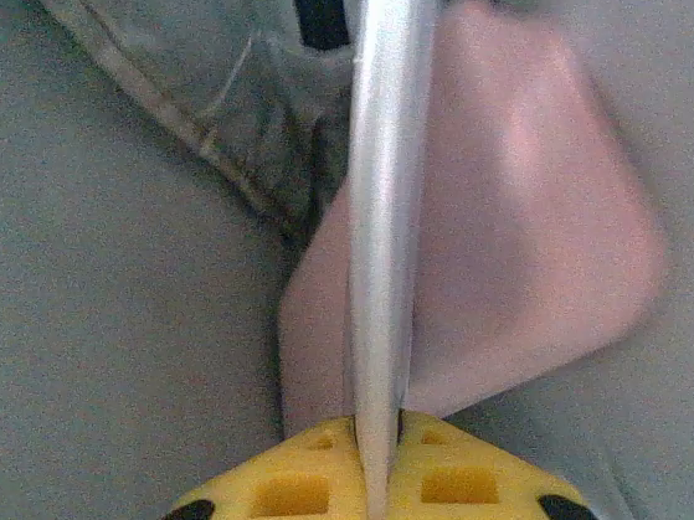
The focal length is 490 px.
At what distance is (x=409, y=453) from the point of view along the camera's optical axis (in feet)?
0.245

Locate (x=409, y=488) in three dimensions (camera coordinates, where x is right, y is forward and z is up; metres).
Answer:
(0.008, 0.065, -0.031)

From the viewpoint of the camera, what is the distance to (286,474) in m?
0.071

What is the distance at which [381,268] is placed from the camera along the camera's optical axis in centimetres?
6.4

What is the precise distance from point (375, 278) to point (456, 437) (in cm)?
3.3

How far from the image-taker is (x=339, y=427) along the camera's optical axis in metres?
0.085

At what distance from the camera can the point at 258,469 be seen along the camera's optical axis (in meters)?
0.071

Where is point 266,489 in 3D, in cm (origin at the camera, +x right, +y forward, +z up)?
(-1.1, 6.9, -3.2)

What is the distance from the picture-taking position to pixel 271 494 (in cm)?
6.9

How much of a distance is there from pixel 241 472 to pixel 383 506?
0.070 feet

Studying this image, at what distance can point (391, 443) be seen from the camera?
0.228 ft

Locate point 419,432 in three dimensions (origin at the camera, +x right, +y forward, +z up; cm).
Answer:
(1.2, 8.2, -2.9)

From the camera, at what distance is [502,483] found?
66mm

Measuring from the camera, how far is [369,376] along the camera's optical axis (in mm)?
67
